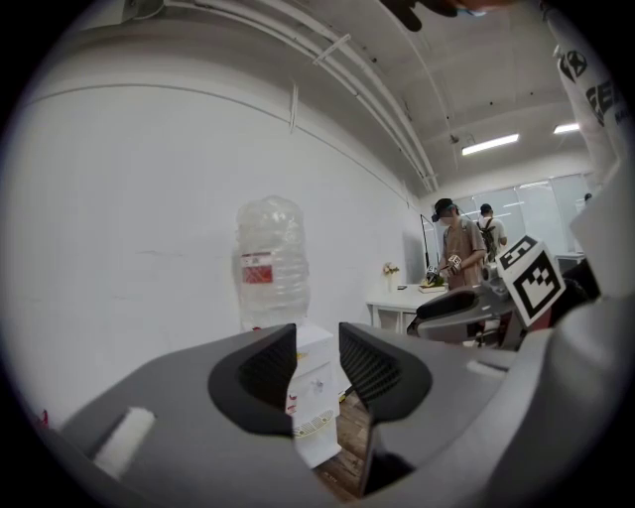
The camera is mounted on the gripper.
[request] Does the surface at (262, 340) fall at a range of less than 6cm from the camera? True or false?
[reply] False.
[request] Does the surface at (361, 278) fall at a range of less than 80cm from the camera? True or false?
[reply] False.
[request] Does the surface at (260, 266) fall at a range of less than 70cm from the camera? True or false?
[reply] True.
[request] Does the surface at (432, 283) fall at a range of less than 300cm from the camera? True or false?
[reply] True.
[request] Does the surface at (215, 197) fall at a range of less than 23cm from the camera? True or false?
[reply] False.
